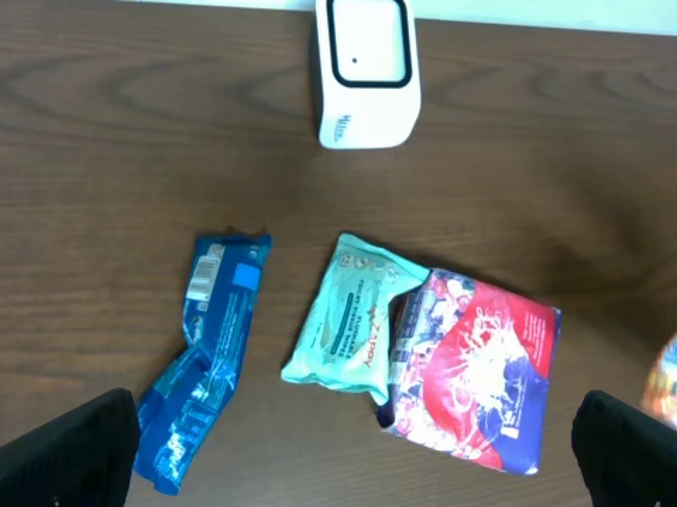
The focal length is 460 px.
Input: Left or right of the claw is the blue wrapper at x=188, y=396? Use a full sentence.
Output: To reach the blue wrapper at x=188, y=396, the hand has to go left.
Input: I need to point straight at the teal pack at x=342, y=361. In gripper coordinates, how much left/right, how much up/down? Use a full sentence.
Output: To line the gripper up with the teal pack at x=342, y=361 in its own frame, it should move 0.8 cm left and 14.5 cm down.
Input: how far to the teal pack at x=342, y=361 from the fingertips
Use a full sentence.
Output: The teal pack at x=342, y=361 lies roughly 24.2 cm from the fingertips.
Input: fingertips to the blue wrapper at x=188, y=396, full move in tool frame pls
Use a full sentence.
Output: Measured from the fingertips in gripper coordinates, the blue wrapper at x=188, y=396 lies 10.9 cm left, 14.6 cm down and 16.0 cm forward.
